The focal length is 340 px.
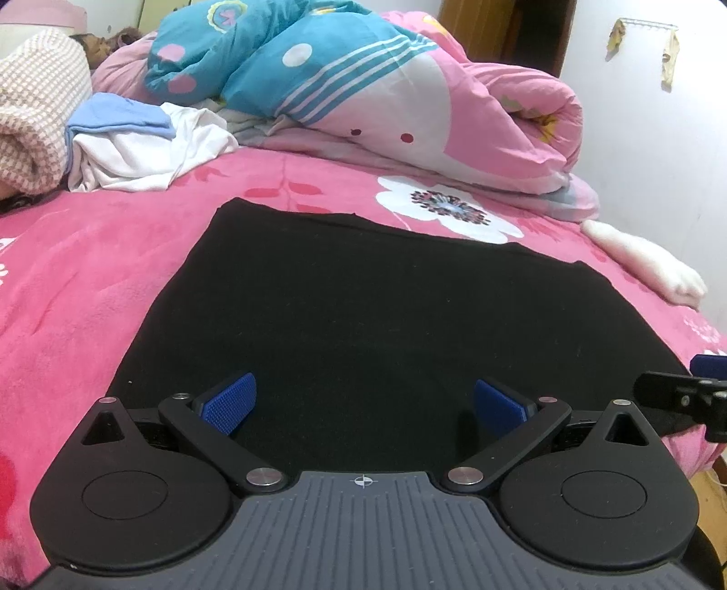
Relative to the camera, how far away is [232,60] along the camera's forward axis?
0.50 metres

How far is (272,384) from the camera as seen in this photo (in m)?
0.14

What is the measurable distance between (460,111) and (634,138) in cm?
146.7

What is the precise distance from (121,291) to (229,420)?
0.12 m

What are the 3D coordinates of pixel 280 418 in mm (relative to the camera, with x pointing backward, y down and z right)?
(-129, 48, -34)

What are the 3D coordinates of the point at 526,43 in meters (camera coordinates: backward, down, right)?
(-1.838, -1.964, 1.244)

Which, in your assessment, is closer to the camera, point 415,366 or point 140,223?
point 415,366

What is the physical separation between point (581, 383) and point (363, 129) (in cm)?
50.5

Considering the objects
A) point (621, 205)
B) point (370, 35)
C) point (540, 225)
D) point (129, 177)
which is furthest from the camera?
point (621, 205)

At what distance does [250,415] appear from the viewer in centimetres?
12.6

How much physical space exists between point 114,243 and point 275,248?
13.2 cm

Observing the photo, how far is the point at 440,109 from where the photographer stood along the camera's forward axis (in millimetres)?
470

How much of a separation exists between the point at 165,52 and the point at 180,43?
0.04 meters

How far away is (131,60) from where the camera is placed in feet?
1.69

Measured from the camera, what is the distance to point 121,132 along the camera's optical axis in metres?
0.31

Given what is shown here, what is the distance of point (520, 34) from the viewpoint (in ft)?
6.25

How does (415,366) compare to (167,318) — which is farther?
(415,366)

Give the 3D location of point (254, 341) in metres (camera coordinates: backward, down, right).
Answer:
(-0.159, 0.020, -0.053)

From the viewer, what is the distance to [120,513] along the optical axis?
4.0 centimetres

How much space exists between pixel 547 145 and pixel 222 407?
746mm

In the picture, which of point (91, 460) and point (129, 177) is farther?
point (129, 177)

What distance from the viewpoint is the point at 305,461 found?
0.11 metres

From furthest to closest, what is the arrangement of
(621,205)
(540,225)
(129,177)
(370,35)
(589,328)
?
1. (621,205)
2. (540,225)
3. (370,35)
4. (129,177)
5. (589,328)
